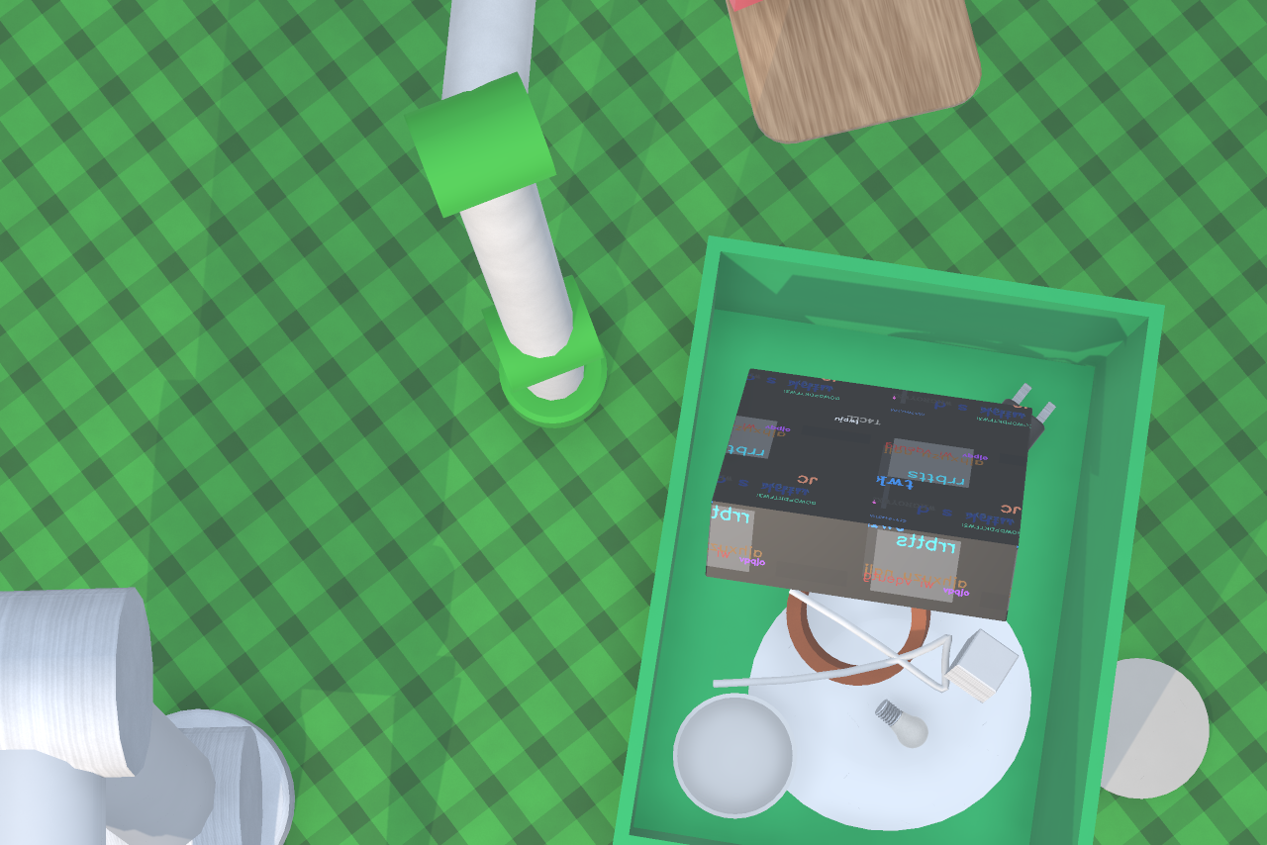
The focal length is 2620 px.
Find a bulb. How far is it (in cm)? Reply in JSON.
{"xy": [903, 724], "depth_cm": 181.4}
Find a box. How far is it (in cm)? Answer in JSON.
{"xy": [871, 494], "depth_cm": 166.7}
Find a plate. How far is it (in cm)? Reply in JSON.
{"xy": [863, 747], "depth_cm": 183.9}
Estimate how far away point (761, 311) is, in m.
1.901
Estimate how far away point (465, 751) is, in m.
1.886
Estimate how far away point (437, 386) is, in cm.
192.1
